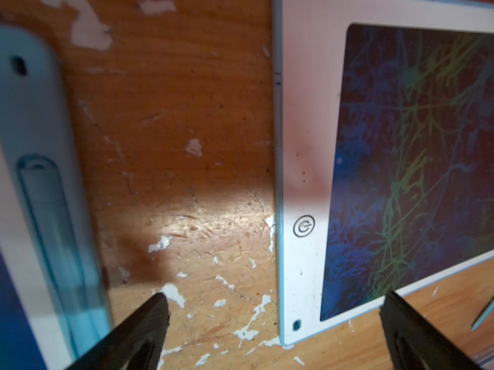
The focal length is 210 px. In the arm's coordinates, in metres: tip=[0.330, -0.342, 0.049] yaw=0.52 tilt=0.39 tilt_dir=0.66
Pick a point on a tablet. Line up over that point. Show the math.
Tablet: at (424, 100)
Going straight down, the gripper lands at: (254, 263)
Offset right in the image: about 0.095 m
Offset up in the image: about 0.077 m
Image right, in the arm's axes = (cos(yaw), sin(yaw)) = (cos(0.52), sin(0.52)) = (0.868, 0.497)
Image up, in the arm's axes = (-sin(yaw), cos(yaw)) = (-0.497, 0.868)
Move = offset right * image right + offset up * image up = 0.095 * (0.868, 0.497) + 0.077 * (-0.497, 0.868) = (0.044, 0.114) m
New position = tip + move = (0.330, -0.342) + (0.044, 0.114) = (0.374, -0.228) m
Distance to move = sqrt(0.044^2 + 0.114^2) = 0.122 m
Lined up to begin with (within 0.02 m)? 0.122 >= 0.02, so no
